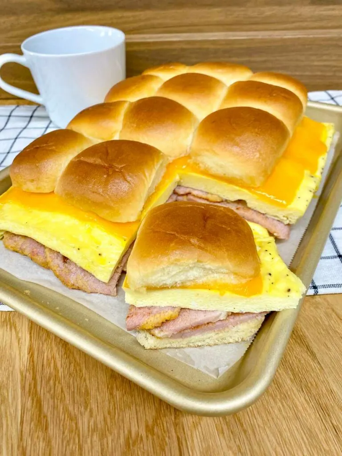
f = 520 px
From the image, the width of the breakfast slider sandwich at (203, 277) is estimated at 7.9 cm.
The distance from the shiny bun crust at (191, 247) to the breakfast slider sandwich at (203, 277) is 1.6 cm.
